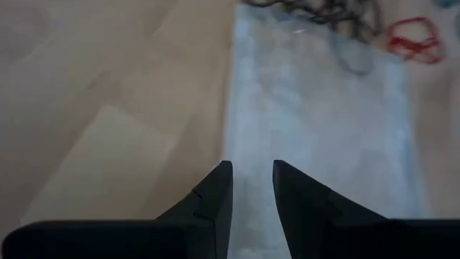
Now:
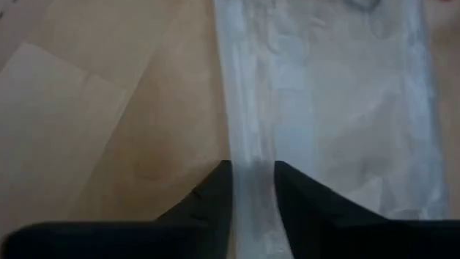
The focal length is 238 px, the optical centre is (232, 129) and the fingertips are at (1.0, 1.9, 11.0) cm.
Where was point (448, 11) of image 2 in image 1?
[432, 72]
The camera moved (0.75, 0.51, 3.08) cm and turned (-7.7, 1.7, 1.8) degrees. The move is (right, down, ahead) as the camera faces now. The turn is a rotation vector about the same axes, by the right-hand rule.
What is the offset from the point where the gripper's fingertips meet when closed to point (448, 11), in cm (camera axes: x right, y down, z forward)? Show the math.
In image 1: (432, 72)
Lens distortion: small
Corrected for the turn = (432, 72) rotated by (7.7, -1.7, -1.8) degrees = (426, 32)
Disparity in x = 426 − 448 = -22 px
Pixels from centre = 426 − 232 = 194 px
Depth = (focal length × move right − pixels from centre × move ahead) / disparity = (238 × 0.75 − 194 × 3.08) / (-22) = (178.5 − 597.52) / (-22) = -419.02 / (-22) = 19.0 cm
Right of the camera ≈ 17.4 cm
Down from the camera ≈ -9.5 cm
From the fingertips = (right, down, depth) − fingertips = (17.4, -9.5, 19.0) − (1.0, 1.9, 11.0) = (16.4, -11.4, 8.0) cm
Would the fingertips close on that exact spot? no
